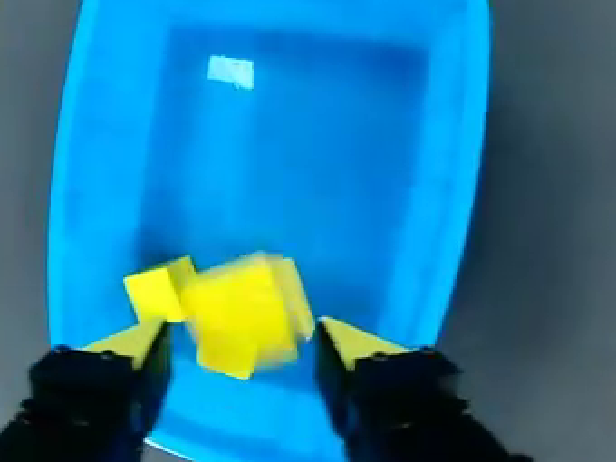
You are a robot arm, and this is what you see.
**In three-dimensional space, how far apart are pixel (13, 285) and pixel (473, 167)? (Unit: cm)**
32.0 centimetres

**In three-dimensional space, how far apart are pixel (459, 55) and pixel (513, 263)? (Unit: cm)**
12.5 centimetres

**In three-dimensional space, how far apart are pixel (377, 31) and pixel (22, 93)? (Unit: cm)**
24.7 centimetres

**Is pixel (459, 55) farther from the camera than pixel (377, 31), or is it the other way around?**
Pixel (377, 31)

**Please determine whether pixel (473, 167) is closer to the camera than pixel (22, 93). Write 1 for yes and 0 for no.**
1

**Depth estimate for pixel (270, 406), please. (Unit: cm)**
21.1 centimetres

**Order pixel (13, 285) and pixel (513, 263) by distance to the camera: which is closest?**
Pixel (513, 263)

